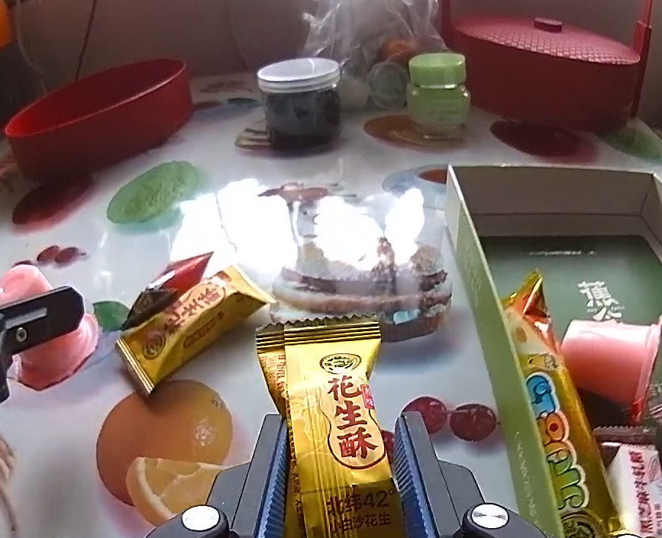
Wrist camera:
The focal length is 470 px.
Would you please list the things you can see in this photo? In view are gold-wrapped snacks, pink cups, an open green box with sweets in it, a dark jar with a pale lid, a green jar, a clear plastic bag, a red basket with a handle, a red oval container and a gripper.
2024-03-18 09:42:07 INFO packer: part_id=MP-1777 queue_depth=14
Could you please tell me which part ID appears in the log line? The part ID in the log line is MP-1777.
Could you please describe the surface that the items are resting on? They are resting on a shiny, pale tabletop or covering printed with colourful pictures of fruit and other food.
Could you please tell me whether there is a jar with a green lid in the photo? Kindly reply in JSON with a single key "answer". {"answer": "yes"}
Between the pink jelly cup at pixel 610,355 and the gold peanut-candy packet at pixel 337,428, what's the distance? 4.7 in.
